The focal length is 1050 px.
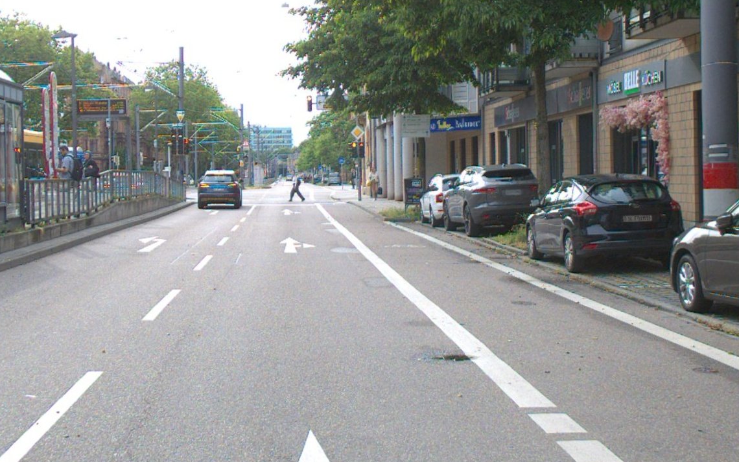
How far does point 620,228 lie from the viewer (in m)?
16.1

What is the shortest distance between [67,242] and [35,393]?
14.8 m

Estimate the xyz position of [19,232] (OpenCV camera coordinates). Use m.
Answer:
(-6.53, 0.04, 19.24)

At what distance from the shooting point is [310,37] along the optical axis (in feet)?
119

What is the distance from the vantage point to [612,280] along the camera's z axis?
15068 mm

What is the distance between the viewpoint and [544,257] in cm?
1913

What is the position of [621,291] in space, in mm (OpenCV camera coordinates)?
(3266, 749, 13848)

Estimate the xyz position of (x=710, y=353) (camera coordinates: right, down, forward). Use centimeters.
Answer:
(287, 98, 905)

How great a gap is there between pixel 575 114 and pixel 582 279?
18766 mm

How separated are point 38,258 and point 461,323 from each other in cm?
1025

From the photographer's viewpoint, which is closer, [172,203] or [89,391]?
[89,391]

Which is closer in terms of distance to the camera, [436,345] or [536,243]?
[436,345]

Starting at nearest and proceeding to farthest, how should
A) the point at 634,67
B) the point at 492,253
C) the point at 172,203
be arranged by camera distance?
the point at 492,253, the point at 634,67, the point at 172,203

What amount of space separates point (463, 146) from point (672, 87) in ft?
100.0

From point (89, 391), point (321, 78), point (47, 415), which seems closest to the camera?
point (47, 415)

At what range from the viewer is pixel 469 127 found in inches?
1929

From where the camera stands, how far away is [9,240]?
60.8ft

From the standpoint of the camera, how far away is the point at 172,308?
38.7ft

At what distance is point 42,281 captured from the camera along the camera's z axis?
14485 mm

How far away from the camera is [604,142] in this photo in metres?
30.5

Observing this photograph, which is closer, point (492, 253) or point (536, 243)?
point (536, 243)

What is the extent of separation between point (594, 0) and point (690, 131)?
15.7 feet

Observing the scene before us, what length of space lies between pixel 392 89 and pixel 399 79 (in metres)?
0.39
